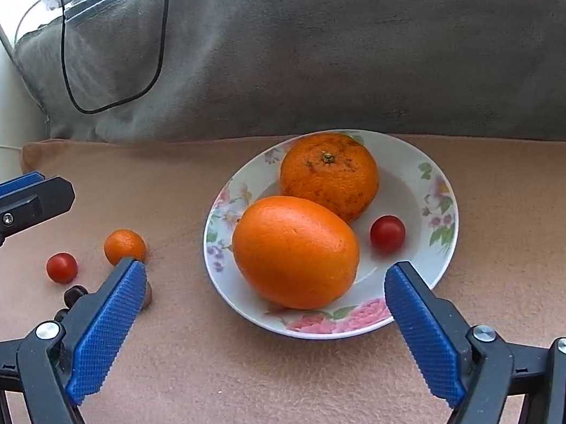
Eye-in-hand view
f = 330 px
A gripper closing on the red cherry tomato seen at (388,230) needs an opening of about 2.6 cm.
